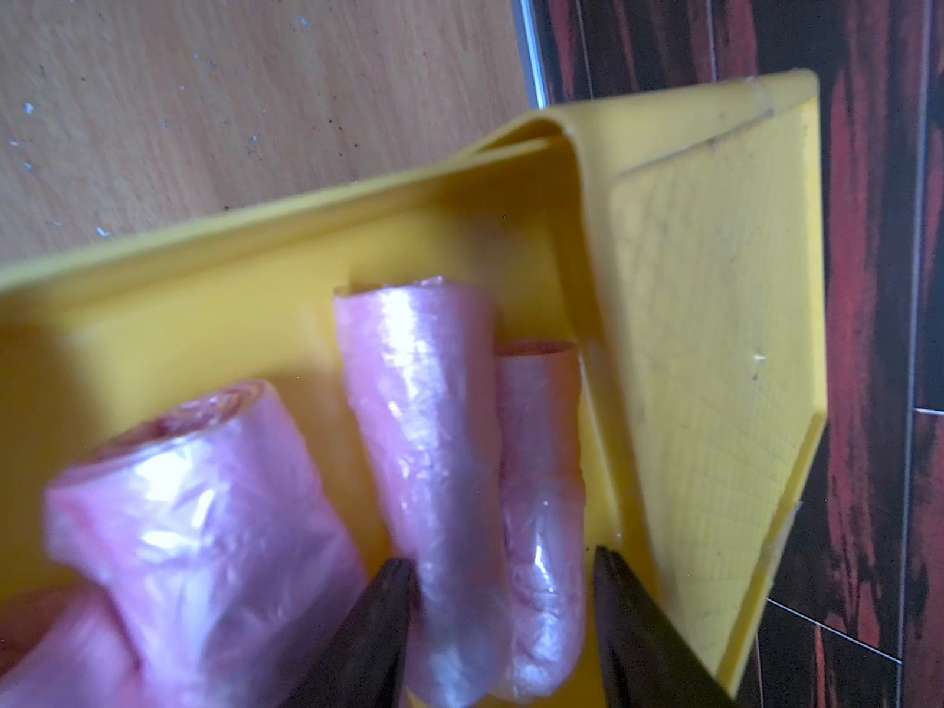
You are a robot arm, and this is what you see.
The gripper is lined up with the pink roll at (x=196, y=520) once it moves 5.1cm to the left and 3.4cm up.
